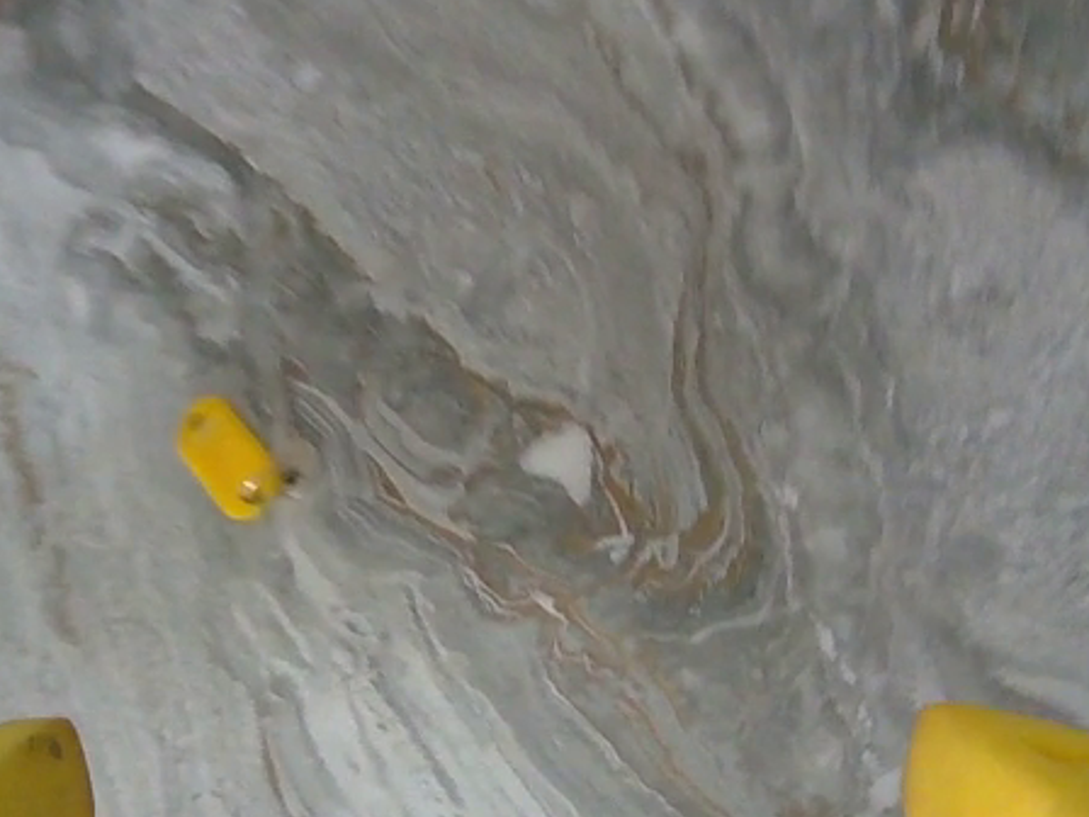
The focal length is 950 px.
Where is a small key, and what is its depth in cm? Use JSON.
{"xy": [229, 458], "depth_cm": 28.5}
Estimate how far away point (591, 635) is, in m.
0.229
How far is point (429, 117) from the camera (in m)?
0.307
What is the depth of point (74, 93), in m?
0.389
